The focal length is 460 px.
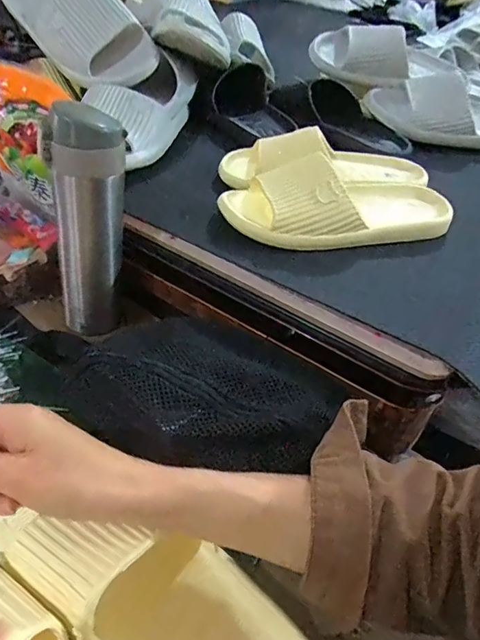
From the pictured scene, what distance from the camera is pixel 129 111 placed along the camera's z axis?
553 mm

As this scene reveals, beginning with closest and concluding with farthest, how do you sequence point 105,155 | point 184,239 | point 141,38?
point 105,155 < point 184,239 < point 141,38

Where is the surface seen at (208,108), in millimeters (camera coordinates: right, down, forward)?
(-45, -304, 652)

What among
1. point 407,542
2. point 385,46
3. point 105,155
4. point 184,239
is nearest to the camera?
point 407,542

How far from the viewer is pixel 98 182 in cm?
40.7

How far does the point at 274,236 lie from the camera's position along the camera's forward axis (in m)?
0.45

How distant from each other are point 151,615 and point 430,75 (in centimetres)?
75.8

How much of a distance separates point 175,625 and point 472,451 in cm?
60.9

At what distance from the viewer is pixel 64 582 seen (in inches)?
10.62

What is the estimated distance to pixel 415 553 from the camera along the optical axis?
268 mm

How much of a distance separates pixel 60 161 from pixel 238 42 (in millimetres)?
517

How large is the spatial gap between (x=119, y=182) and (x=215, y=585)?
34.3 centimetres

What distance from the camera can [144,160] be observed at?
21.03 inches

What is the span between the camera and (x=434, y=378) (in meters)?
0.37

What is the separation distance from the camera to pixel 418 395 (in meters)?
0.39

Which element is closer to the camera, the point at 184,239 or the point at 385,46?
the point at 184,239

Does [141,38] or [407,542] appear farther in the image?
[141,38]

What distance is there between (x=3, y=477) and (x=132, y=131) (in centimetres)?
42.6

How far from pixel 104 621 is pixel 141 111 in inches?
20.69

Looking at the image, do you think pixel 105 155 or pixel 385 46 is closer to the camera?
pixel 105 155

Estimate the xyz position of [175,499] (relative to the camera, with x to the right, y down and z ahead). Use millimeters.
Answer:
(-39, 106, 271)

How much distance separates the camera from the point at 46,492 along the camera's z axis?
252mm

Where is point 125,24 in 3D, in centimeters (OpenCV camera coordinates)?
(-14.4, -37.1, 56.6)
